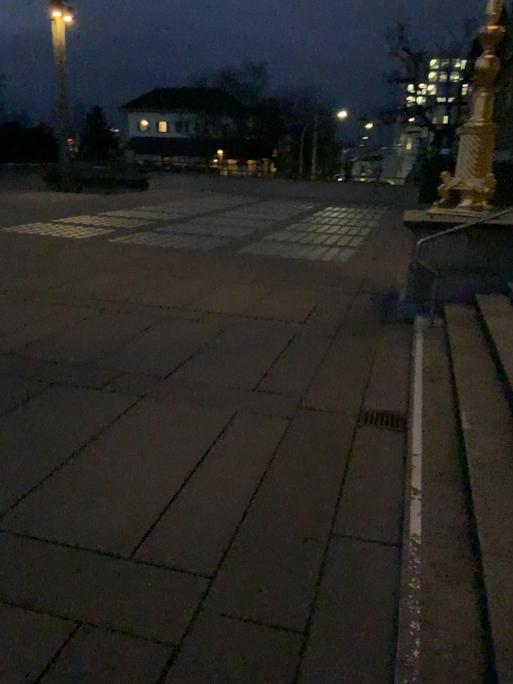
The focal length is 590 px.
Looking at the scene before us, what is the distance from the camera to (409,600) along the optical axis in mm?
2335

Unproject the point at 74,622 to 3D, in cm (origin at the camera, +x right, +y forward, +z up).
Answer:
(-70, 228, -108)

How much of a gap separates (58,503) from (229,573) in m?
1.01

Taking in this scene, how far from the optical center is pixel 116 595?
2426 mm

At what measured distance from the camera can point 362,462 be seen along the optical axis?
360 centimetres

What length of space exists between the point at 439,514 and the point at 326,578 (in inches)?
25.2

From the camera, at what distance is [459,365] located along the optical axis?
180 inches

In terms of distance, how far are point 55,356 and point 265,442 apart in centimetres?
218

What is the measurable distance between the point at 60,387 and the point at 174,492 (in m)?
1.70

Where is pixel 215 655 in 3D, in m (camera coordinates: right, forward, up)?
(-0.15, 2.16, -1.14)

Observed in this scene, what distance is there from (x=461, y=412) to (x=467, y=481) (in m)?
0.86

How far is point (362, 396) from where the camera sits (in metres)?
4.58

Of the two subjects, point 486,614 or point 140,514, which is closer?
point 486,614

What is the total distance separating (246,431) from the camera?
12.8 ft

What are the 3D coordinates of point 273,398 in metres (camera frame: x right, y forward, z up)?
(0.13, 4.46, -0.43)

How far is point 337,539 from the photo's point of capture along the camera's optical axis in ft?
9.32

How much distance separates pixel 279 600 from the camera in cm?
244

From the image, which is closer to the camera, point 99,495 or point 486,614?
point 486,614

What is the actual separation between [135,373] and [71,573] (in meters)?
2.36

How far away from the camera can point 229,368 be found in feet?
16.3
